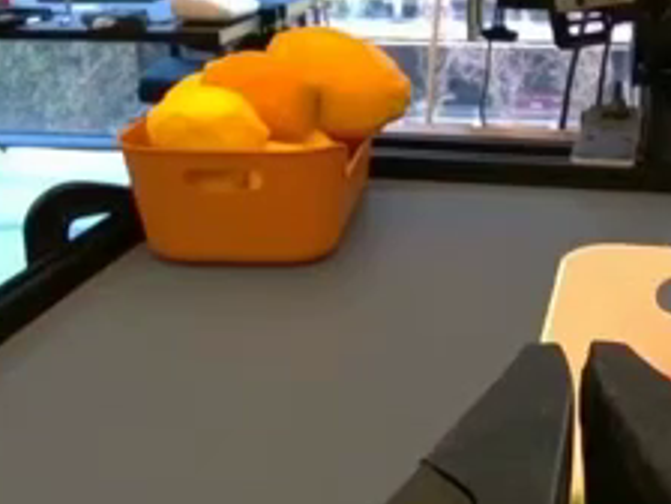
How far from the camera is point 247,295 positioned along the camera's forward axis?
1.934 feet

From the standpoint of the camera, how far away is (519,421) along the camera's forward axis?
8.1 centimetres

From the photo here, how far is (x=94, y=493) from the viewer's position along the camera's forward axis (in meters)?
0.417

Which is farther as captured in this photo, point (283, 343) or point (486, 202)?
point (486, 202)

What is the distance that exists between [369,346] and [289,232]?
0.402ft

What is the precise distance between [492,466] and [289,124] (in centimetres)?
57.5

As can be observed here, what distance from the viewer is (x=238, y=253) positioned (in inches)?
24.56

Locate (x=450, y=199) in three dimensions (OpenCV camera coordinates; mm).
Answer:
(88, -40, 727)

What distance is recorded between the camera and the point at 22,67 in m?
3.621

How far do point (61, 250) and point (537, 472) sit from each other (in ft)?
1.890

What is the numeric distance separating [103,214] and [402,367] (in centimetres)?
27.9

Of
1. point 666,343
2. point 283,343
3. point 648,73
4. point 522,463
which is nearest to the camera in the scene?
point 522,463

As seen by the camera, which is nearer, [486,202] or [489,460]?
[489,460]

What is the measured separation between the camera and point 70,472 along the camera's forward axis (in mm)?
432

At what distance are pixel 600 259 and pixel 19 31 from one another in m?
2.117

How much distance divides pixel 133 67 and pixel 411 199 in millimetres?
2935

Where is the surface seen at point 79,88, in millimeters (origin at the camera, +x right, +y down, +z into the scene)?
(-888, -583, 3599)

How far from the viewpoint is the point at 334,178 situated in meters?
0.605

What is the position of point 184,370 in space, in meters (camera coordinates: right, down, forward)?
(-0.073, 0.059, 0.508)

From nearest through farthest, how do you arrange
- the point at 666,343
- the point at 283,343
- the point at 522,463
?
the point at 522,463 → the point at 666,343 → the point at 283,343

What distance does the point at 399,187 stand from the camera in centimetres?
76.4

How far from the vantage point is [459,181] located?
2.529 ft
